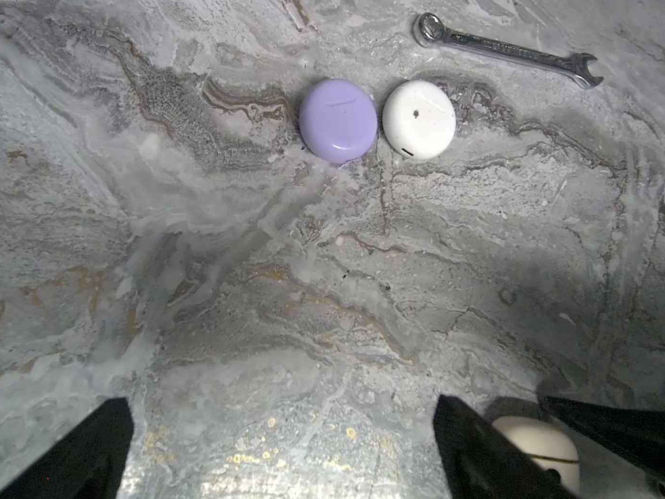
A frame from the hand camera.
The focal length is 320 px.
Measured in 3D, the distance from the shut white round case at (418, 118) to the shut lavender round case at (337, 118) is 5.5 cm.
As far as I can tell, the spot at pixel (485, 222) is 24.3 cm from the camera.
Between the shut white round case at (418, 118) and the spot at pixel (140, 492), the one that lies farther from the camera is the shut white round case at (418, 118).
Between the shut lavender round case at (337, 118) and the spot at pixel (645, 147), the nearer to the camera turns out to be the shut lavender round case at (337, 118).
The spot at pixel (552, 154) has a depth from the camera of 27.7 cm.
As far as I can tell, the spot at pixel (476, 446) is 8.4 cm from the camera.
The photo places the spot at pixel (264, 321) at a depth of 17.8 cm.
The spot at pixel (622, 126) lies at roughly 31.0 cm from the camera.
